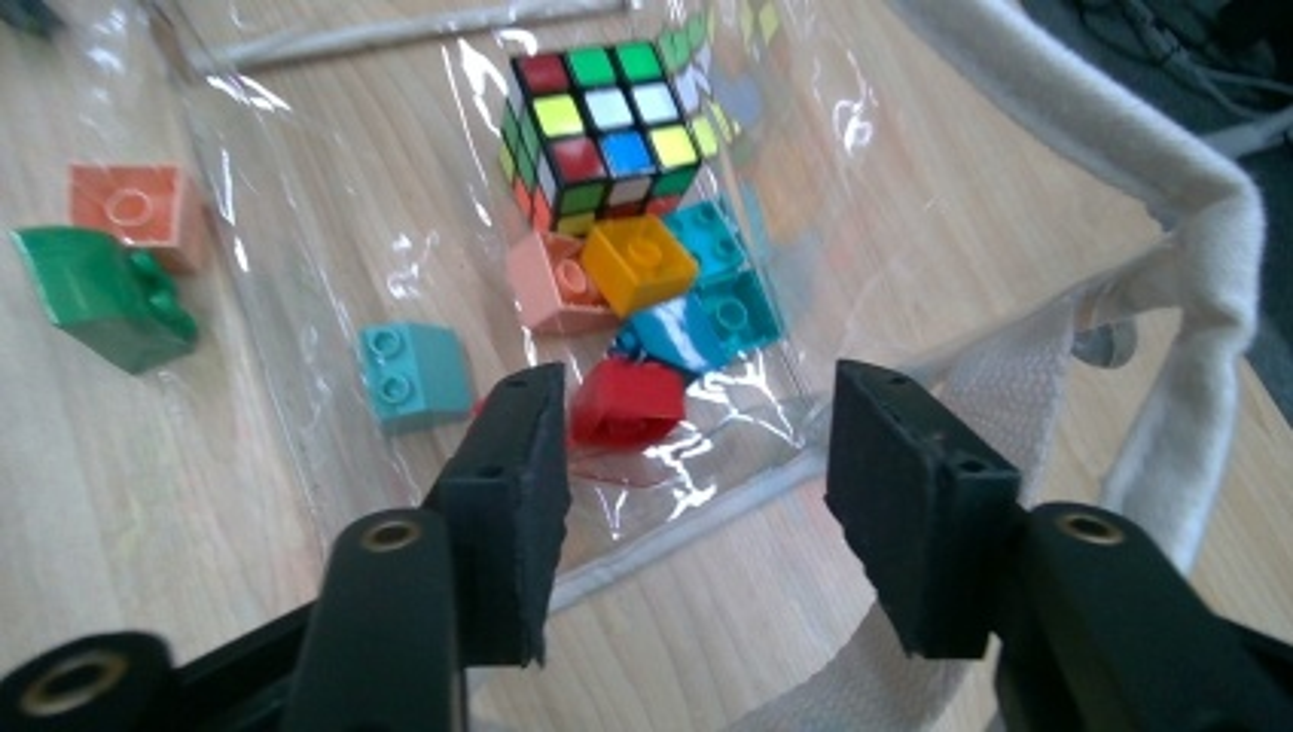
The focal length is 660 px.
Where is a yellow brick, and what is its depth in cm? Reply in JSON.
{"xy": [641, 257], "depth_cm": 24.5}
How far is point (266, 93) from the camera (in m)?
0.262
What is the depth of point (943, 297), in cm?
32.3
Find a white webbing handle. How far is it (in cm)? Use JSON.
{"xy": [1206, 276], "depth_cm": 8.1}
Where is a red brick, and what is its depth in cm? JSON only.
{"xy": [632, 407], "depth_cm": 22.9}
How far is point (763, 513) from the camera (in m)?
0.267
